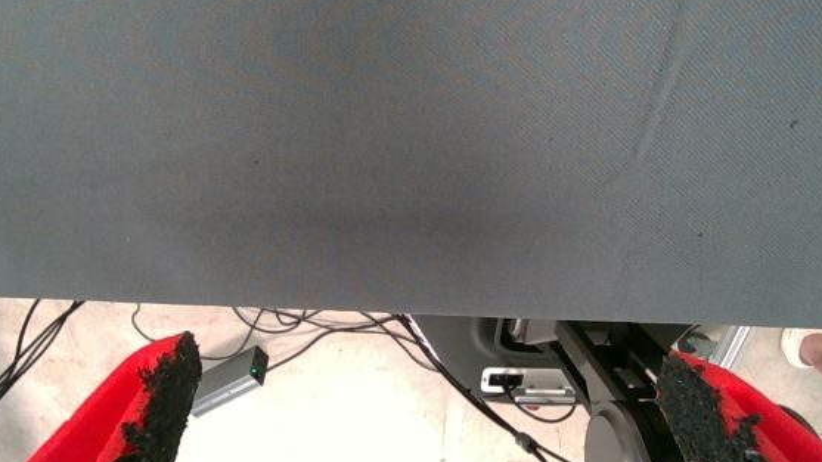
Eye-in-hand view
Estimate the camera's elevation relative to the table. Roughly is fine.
around 7 inches
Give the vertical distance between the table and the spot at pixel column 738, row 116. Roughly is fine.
around 0 inches
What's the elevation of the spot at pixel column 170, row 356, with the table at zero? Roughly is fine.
around 4 inches
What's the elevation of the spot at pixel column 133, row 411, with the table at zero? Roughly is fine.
around 5 inches
